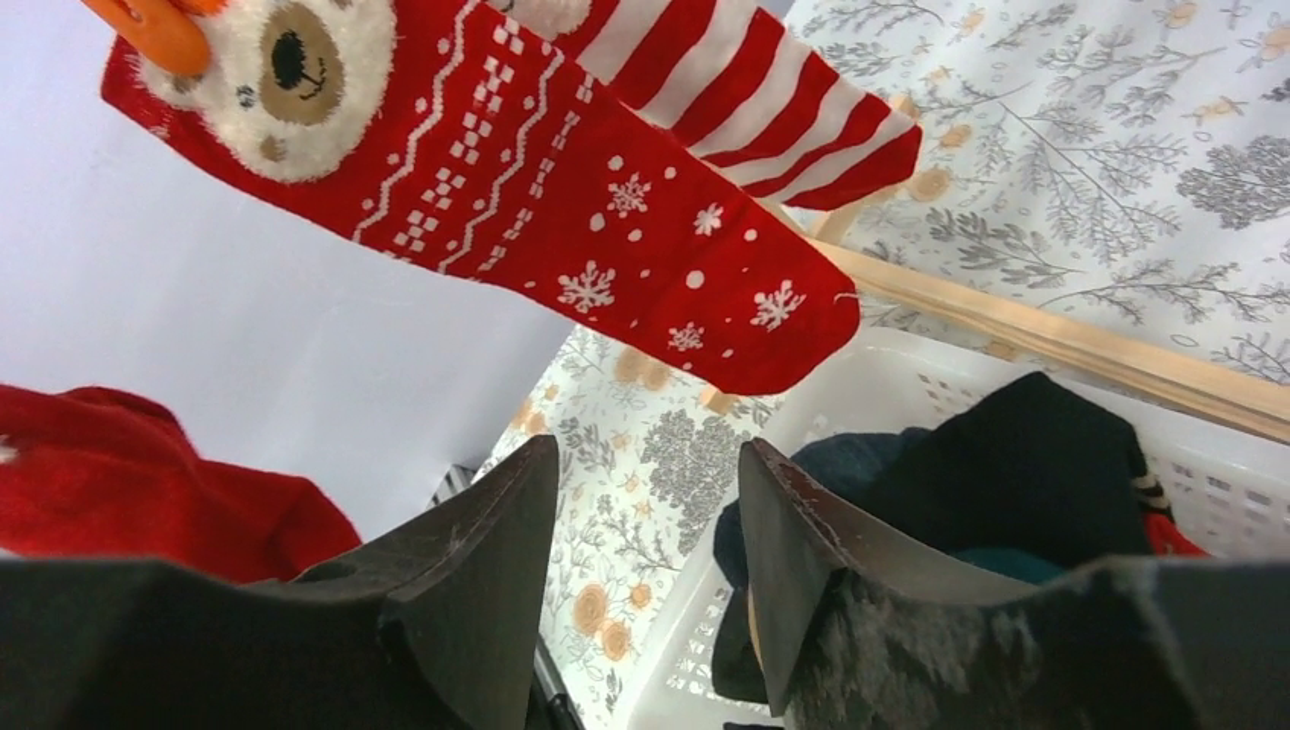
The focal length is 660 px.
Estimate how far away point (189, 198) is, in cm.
54.6
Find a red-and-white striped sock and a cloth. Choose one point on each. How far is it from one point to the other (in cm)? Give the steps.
Red-and-white striped sock: at (700, 61), depth ≈ 22.5 cm
Cloth: at (441, 140), depth ≈ 19.0 cm
Difference in the image plane ≈ 8.7 cm
Depth difference = 22.5 - 19.0 = 3.5 cm
Total distance = √(difference in the image plane² + depth difference²) = √(8.7² + 3.5²) = 9.4 cm
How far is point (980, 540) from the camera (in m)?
0.247
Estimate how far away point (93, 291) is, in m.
0.544
